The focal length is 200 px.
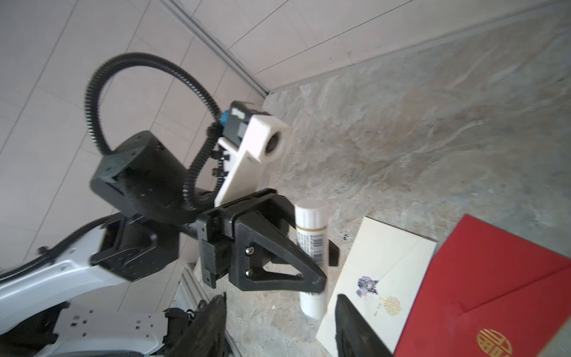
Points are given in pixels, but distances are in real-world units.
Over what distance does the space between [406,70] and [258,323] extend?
1.964 feet

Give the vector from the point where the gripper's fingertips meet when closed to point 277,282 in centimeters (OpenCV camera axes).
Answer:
(0.2, 1.9, 6.9)

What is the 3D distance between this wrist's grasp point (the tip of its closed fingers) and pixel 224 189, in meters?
0.11

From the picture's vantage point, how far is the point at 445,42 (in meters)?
0.37

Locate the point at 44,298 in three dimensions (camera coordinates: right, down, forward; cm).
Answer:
(-26.5, 11.3, 22.9)

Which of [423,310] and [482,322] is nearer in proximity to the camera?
[482,322]

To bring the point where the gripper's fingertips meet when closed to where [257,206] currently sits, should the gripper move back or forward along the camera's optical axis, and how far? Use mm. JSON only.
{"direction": "forward", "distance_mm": 94}

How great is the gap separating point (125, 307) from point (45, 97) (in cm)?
63.3

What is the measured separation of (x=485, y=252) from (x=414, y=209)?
0.298 ft

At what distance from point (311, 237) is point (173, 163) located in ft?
0.49

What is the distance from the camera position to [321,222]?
5.52 inches

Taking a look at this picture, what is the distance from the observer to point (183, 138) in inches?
28.44

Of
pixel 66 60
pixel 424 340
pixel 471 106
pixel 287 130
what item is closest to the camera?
pixel 287 130

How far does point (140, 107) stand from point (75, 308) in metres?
0.53

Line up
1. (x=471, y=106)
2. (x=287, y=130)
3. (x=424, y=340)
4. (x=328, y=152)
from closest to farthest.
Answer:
(x=287, y=130) < (x=424, y=340) < (x=471, y=106) < (x=328, y=152)

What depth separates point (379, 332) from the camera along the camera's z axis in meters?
0.29

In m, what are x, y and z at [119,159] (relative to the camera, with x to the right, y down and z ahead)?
(-0.138, -0.028, 0.178)

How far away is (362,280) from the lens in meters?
0.33

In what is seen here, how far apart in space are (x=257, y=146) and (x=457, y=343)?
31.6 centimetres

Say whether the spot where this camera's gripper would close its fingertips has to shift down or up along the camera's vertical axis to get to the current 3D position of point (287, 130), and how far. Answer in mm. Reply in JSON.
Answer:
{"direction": "up", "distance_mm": 99}

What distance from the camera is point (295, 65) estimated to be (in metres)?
0.65

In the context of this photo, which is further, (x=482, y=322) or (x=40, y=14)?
(x=40, y=14)

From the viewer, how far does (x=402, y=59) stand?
424 mm

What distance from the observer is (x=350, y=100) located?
49.1 cm

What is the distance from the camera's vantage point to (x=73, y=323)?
1.076ft

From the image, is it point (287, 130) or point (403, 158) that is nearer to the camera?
point (287, 130)

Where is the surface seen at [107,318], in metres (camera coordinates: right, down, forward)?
(-0.311, 0.218, 0.371)
